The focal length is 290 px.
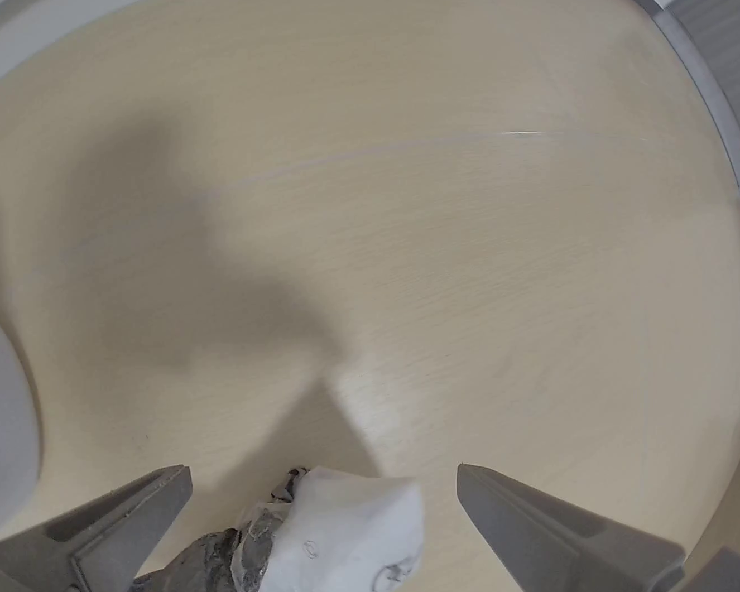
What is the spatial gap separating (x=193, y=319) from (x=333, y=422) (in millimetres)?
106

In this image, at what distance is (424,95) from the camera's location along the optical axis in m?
0.216

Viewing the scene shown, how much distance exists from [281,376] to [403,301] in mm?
89

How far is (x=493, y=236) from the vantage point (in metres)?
0.216

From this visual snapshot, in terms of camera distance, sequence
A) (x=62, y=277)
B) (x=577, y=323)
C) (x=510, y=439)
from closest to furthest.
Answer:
(x=62, y=277) → (x=510, y=439) → (x=577, y=323)

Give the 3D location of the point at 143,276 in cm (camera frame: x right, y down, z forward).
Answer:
(-13.5, -1.5, 14.2)

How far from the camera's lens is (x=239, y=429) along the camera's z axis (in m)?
0.149

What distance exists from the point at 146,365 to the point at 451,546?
26.3 cm

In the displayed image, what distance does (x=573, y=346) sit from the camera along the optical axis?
23.5cm

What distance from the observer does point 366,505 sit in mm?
97

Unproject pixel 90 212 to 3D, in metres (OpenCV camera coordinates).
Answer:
(-0.180, -0.062, 0.134)

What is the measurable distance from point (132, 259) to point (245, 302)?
0.079 meters

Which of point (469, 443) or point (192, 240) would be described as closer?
point (192, 240)

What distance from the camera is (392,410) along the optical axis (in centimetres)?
17.8

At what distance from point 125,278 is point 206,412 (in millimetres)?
99

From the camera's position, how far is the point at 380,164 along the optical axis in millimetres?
195

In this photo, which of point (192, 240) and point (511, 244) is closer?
point (192, 240)

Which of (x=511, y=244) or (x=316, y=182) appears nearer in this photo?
(x=316, y=182)

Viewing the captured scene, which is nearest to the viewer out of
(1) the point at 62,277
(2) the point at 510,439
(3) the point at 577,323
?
(1) the point at 62,277

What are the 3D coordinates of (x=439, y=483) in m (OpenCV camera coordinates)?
(0.055, 0.132, 0.183)

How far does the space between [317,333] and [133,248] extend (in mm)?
129

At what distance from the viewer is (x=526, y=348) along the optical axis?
0.216 meters

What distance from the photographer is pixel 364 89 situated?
0.657 ft
